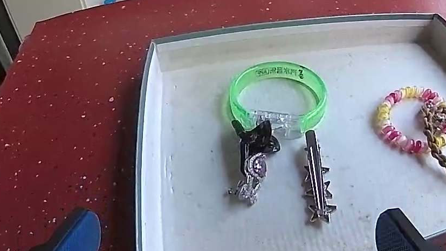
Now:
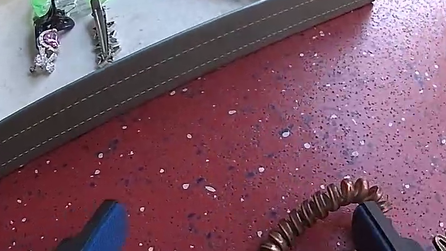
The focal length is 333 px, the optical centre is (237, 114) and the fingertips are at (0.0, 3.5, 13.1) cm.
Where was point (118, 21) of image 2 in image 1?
[330, 165]
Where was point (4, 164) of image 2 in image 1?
out of view
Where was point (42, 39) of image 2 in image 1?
[251, 165]
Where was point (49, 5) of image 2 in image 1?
[258, 121]
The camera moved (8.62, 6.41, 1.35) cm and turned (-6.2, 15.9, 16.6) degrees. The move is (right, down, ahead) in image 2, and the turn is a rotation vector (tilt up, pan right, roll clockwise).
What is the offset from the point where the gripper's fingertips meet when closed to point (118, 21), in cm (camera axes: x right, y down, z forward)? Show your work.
Same point in image 1: (330, 165)
Lens distortion: too large to triangulate
Depth by eye ~ 21.5 cm
Right of the camera ~ -8.3 cm
Down from the camera ~ -6.5 cm
From the fingertips = (right, down, depth) - fingertips = (-8.3, -6.5, 21.5) - (0.0, 3.5, 13.1) = (-8.3, -10.0, 8.4) cm
Between the fingers? no
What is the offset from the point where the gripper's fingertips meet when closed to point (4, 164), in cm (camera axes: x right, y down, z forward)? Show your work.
Same point in image 1: out of view, so can't triangulate
Depth by eye ~ 14.3 cm
Right of the camera ~ -12.3 cm
Down from the camera ~ 2.6 cm
From the fingertips = (right, down, depth) - fingertips = (-12.3, 2.6, 14.3) - (0.0, 3.5, 13.1) = (-12.3, -0.9, 1.2) cm
Between the fingers? no
